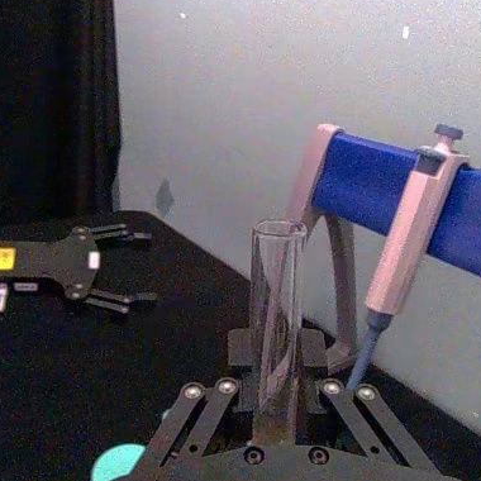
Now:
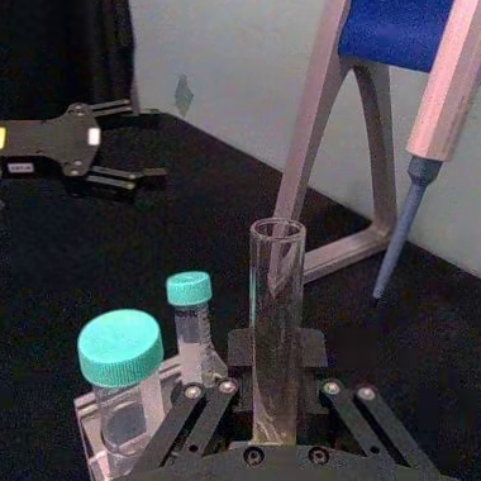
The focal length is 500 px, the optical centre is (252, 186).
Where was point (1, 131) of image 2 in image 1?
[11, 251]
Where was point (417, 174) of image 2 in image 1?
[373, 324]
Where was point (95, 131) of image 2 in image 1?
[95, 254]
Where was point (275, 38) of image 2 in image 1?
[254, 164]
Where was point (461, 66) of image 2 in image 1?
[409, 242]
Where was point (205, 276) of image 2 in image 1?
hidden
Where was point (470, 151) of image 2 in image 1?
[421, 286]
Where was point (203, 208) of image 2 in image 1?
[180, 317]
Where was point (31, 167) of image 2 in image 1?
[35, 287]
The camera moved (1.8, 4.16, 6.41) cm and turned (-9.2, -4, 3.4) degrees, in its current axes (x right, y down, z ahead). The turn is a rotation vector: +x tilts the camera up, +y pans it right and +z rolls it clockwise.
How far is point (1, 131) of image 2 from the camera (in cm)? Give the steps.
In image 1: (11, 251)
Lens distortion: small
Without the rotation = (11, 251) rotated by (9.2, 4, -3.4) degrees = (57, 182)
Parallax in x = 57 - 1 = 56 px
Pixels from centre = 57 - 252 = -195 px
Depth = (focal length * move right - pixels from centre * move ahead) / parallax = (500 * 1.8 - (-195) * 6.41) / 56 = (900 - (-1249.95)) / 56 = 2149.95 / 56 = 38.4 cm
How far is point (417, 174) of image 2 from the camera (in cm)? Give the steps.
In image 1: (373, 324)
Lens distortion: small
Without the rotation = (373, 324) rotated by (9.2, 4, -3.4) degrees = (412, 234)
Parallax in y = 234 - 174 = 60 px
Pixels from centre = 234 - 186 = 48 px
Depth = (focal length * move down - pixels from centre * move ahead) / parallax = (500 * 4.16 - 48 * 6.41) / 60 = (2080 - 307.68) / 60 = 1772.32 / 60 = 29.5 cm
